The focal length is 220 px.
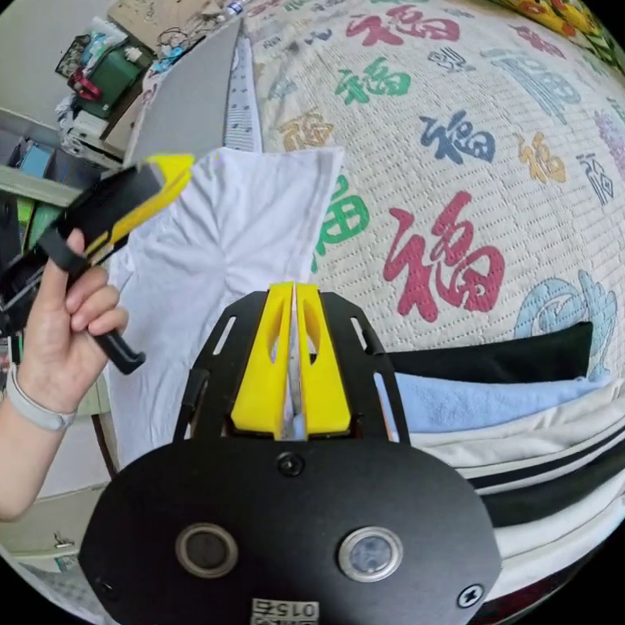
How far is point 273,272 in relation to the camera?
0.260 metres

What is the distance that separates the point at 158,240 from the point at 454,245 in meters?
0.457

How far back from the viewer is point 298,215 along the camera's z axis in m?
0.252

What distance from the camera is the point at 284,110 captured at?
260 mm

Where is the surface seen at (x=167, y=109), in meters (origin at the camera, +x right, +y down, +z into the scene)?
(-0.449, -0.629, 0.429)

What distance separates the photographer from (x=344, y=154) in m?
0.228

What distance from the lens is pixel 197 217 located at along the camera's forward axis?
308mm

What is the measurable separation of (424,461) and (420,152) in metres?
0.271

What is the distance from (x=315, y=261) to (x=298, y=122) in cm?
21.4

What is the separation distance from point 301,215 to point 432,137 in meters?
0.182

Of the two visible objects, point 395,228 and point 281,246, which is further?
point 281,246

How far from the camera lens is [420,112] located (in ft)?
0.612

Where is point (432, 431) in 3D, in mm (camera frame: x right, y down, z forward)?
(94, 94, 151)

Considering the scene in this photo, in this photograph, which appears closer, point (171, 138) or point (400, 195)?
point (400, 195)

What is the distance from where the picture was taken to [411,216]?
20.3 cm

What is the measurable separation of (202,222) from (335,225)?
8.36 inches

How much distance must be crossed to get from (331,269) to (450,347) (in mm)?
141

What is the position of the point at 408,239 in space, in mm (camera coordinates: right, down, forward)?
(96, -70, 205)

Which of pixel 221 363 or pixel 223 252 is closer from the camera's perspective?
pixel 221 363

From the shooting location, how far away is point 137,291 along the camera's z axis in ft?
1.227

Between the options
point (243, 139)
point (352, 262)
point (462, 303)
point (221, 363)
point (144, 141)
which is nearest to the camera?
point (221, 363)

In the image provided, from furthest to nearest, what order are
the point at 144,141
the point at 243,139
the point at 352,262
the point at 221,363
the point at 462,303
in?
1. the point at 144,141
2. the point at 243,139
3. the point at 352,262
4. the point at 462,303
5. the point at 221,363

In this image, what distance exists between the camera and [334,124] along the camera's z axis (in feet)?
0.754
